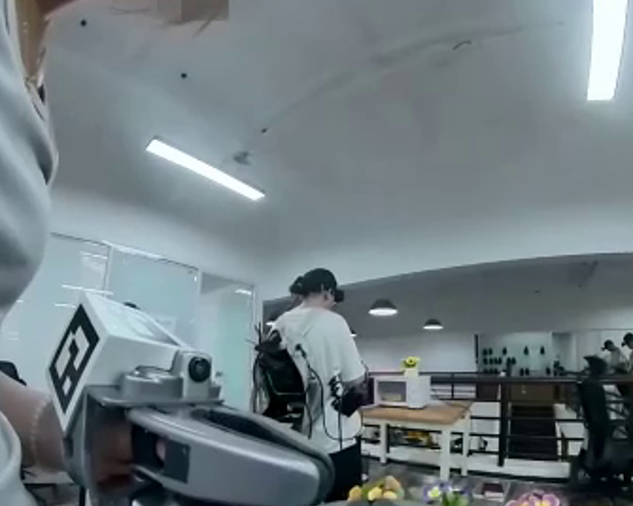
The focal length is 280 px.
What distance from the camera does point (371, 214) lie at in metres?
3.327

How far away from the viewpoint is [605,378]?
1.145 metres

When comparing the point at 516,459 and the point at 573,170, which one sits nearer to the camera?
the point at 516,459

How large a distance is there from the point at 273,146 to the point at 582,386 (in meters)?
3.344

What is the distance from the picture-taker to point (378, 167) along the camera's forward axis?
3.127 metres

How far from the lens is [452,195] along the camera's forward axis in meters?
2.803

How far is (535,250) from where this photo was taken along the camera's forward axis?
2.152 m

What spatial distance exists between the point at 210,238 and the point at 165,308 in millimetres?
1081

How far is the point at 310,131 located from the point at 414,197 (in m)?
1.228

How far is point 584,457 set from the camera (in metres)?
1.026

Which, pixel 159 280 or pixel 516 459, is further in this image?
pixel 159 280

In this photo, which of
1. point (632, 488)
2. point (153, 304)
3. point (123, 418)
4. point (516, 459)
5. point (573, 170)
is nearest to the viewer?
point (123, 418)

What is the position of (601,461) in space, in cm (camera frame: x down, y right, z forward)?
(114.5, 176.5, 88.3)

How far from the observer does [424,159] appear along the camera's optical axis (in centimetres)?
293.5

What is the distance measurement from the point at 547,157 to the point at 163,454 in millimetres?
3330

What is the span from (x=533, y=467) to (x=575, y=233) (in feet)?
7.325

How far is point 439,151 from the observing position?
280.5 cm

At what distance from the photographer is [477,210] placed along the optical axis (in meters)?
2.598

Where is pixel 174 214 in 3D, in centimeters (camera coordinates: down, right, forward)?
(-55.3, -177.7, 372.6)

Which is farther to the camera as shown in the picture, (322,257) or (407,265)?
(322,257)

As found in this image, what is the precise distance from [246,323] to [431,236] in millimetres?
2673

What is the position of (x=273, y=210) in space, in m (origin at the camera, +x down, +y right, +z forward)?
(-0.551, -0.557, 3.899)

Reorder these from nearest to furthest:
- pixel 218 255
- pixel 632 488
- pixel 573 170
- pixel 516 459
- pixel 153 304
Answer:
pixel 632 488 → pixel 516 459 → pixel 573 170 → pixel 153 304 → pixel 218 255
